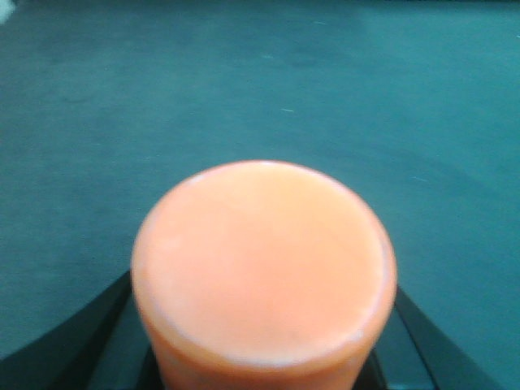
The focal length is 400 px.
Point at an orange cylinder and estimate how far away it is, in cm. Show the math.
Location: (264, 275)
Opposite edges: (132, 275), (396, 275)
Span in the image = 396 − 132 = 264 px
Physical span ≈ 4.9 cm
Distance from the camera = focal length × physical span ÷ span in the image = 400 × 4.9 ÷ 264 = 7.4 cm
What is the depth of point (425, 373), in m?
0.073
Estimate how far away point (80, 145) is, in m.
0.455
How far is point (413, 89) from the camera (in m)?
0.529
